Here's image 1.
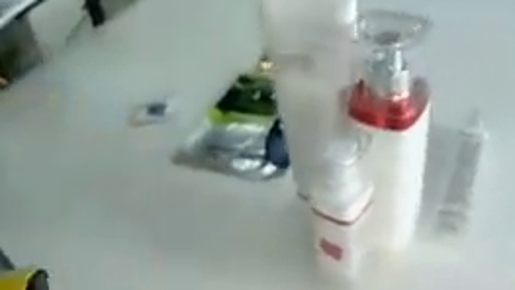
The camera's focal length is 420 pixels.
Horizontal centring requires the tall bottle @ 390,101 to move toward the left.
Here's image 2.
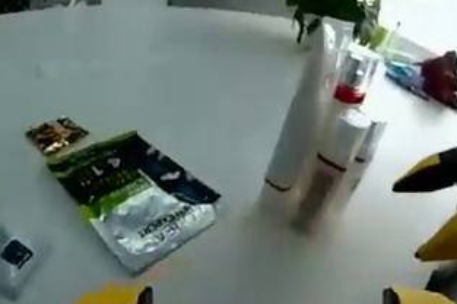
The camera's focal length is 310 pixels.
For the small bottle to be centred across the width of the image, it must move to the left.
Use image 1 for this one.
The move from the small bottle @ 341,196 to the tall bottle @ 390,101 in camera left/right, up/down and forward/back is 0.025 m to the right, 0.048 m up and 0.003 m forward.
